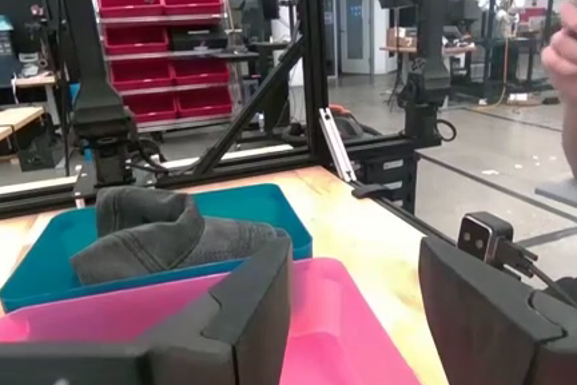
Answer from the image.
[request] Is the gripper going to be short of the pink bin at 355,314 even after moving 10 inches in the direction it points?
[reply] no
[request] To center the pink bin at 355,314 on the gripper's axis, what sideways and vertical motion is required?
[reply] right by 0.7 inches, down by 5.8 inches
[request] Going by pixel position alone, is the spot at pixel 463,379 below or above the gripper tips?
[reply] below
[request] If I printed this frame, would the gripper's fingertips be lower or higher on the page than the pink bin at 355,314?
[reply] higher
